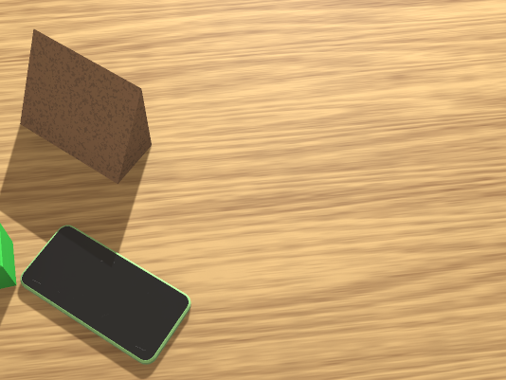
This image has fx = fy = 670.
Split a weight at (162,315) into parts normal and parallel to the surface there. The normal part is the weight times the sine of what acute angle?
about 90°
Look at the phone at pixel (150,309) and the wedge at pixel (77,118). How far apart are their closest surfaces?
about 6.4 cm
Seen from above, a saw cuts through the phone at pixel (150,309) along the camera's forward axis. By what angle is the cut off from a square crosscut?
about 31°
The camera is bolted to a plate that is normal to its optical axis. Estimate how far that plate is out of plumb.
about 60°
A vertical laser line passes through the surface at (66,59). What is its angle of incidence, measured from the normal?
about 59°
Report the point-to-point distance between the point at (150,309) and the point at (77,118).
about 21.1 cm
